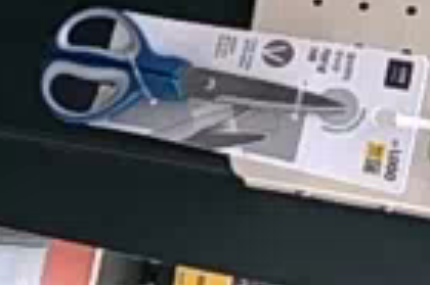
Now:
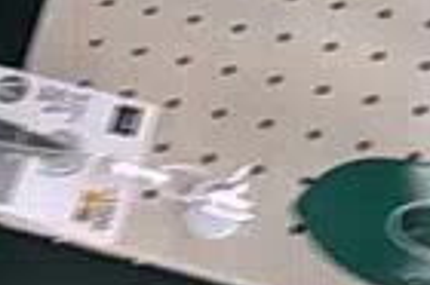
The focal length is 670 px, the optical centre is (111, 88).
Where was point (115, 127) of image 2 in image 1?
[386, 81]
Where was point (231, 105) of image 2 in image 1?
out of view
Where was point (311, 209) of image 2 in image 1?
out of view
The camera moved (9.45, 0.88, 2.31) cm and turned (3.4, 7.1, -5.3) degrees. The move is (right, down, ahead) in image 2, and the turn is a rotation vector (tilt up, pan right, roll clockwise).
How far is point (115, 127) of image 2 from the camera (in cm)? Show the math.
Match in image 1: (386, 81)
Lens distortion: small
Corrected for the turn = (386, 81) rotated by (-3.4, -7.1, 5.3) degrees = (291, 141)
Disparity in x = 291 - 115 = 176 px
Pixels from centre = 291 - 111 = 180 px
Depth = (focal length * move right - pixels from centre * move ahead) / disparity = (670 * 9.45 - 180 * 2.31) / 176 = (6331.5 - 415.8) / 176 = 5915.7 / 176 = 33.6 cm
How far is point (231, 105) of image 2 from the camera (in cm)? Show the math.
Match in image 1: out of view, so can't triangulate
Depth: about 41.0 cm
